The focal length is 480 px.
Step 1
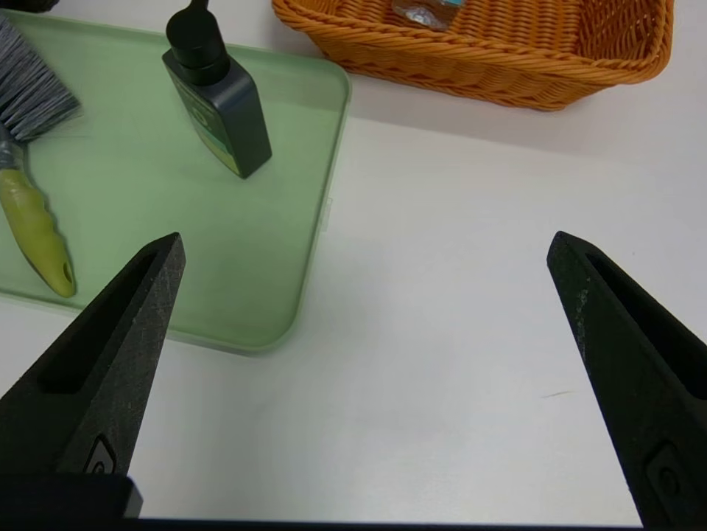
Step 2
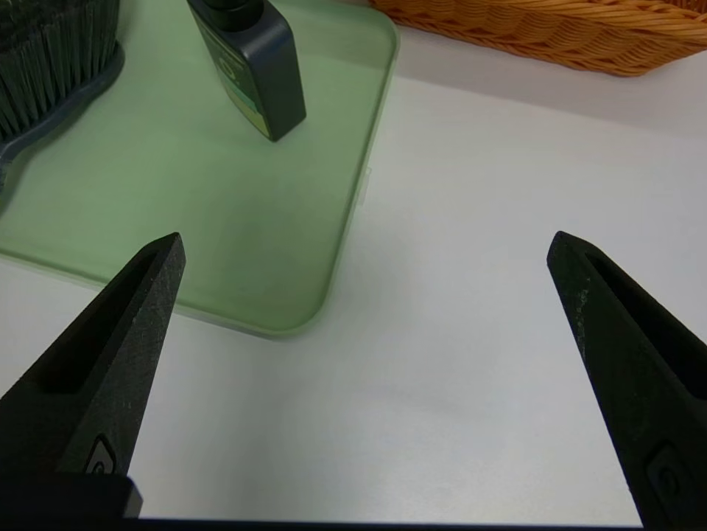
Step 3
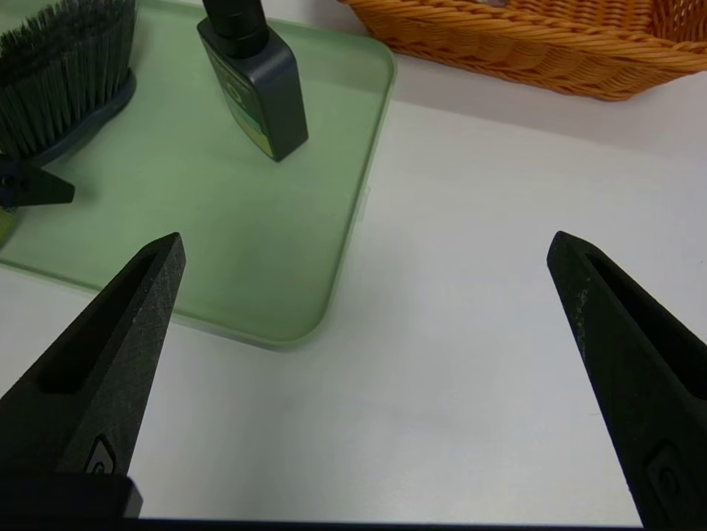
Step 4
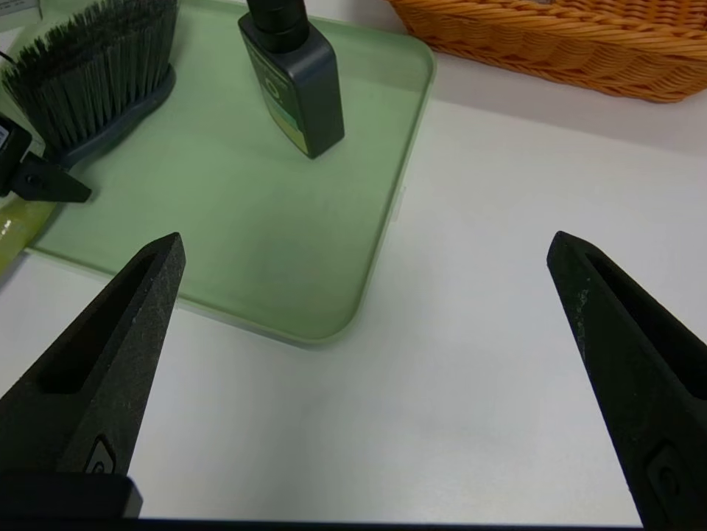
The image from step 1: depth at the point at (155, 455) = 32.9 centimetres
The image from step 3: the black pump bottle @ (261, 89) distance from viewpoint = 29.1 centimetres
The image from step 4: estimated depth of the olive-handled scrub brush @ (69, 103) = 33.7 centimetres
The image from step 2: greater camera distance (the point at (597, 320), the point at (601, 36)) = the point at (601, 36)
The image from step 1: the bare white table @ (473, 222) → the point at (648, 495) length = 33.2 centimetres
